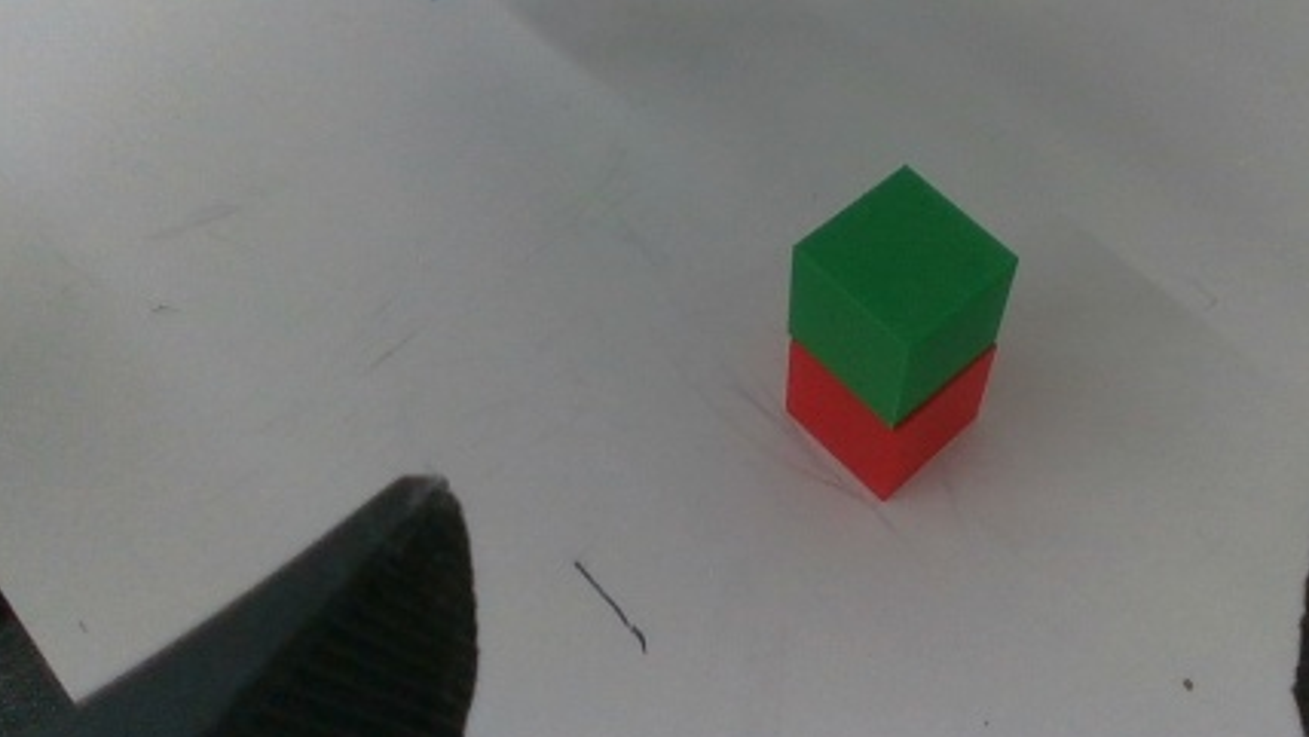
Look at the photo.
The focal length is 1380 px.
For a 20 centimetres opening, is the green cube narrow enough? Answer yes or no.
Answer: yes
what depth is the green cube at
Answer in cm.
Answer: 41.1 centimetres
